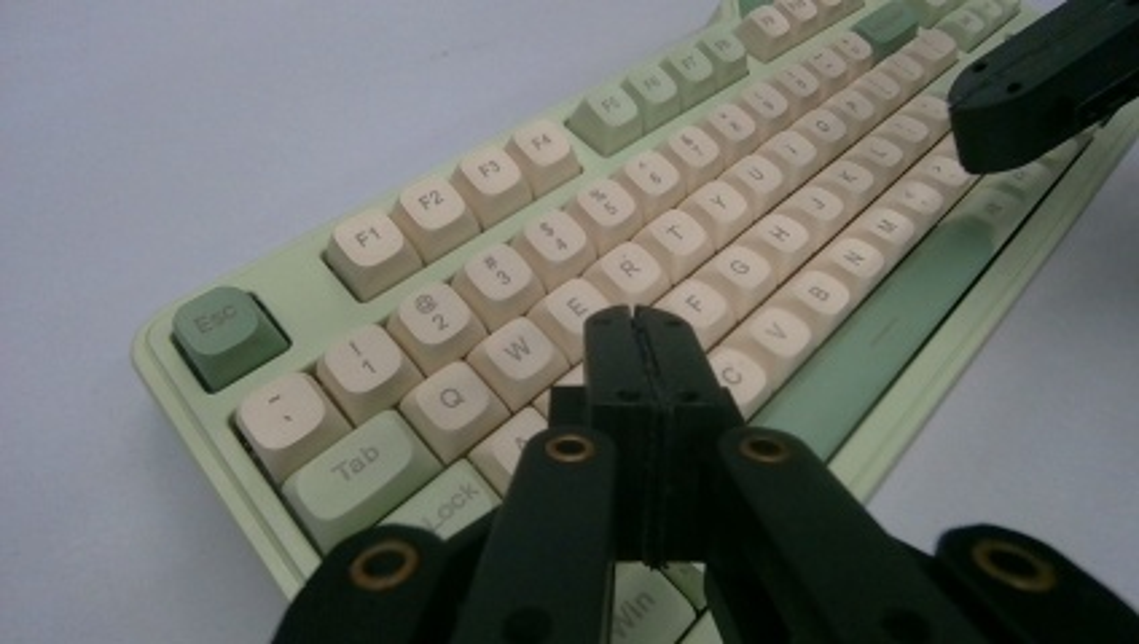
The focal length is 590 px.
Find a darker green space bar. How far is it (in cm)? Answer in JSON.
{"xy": [817, 409], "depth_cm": 13.4}
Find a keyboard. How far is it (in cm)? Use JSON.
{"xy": [742, 191], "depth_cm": 17.2}
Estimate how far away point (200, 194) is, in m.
0.196
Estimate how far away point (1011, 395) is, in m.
0.172
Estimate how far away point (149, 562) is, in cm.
13.1
